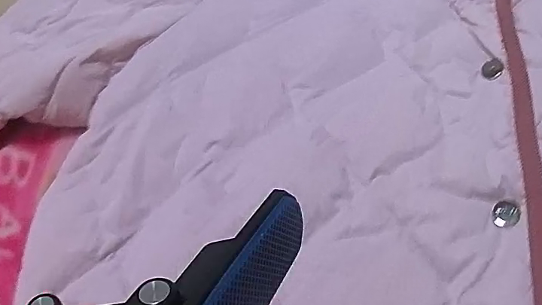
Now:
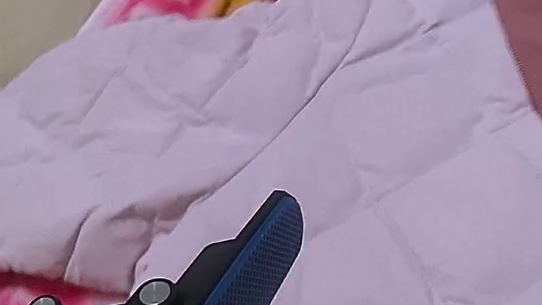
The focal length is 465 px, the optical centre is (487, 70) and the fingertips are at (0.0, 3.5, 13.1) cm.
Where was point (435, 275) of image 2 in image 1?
[289, 73]
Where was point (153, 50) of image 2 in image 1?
out of view
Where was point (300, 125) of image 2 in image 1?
out of view
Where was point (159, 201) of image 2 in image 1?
[116, 45]
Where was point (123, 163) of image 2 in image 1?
[93, 34]
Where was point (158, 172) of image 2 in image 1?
[117, 30]
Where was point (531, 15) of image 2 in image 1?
out of view
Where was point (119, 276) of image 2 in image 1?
[85, 105]
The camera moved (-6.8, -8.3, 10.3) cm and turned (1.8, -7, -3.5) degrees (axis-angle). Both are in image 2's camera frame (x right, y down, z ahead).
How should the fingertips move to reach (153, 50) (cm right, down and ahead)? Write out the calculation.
In image 1: out of view, so can't triangulate
Depth by eye ≈ 23.5 cm
Right of the camera ≈ -20.8 cm
Down from the camera ≈ -1.2 cm
From the fingertips = (right, down, depth) − fingertips = (-20.8, -1.2, 23.5) − (0.0, 3.5, 13.1) = (-20.8, -4.7, 10.4) cm
Between the fingers? no
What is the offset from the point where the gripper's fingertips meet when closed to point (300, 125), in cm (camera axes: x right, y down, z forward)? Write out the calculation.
In image 1: out of view, so can't triangulate
Depth by eye ≈ 22.3 cm
Right of the camera ≈ -9.6 cm
Down from the camera ≈ 2.8 cm
From the fingertips = (right, down, depth) − fingertips = (-9.6, 2.8, 22.3) − (0.0, 3.5, 13.1) = (-9.6, -0.7, 9.2) cm
Between the fingers? no
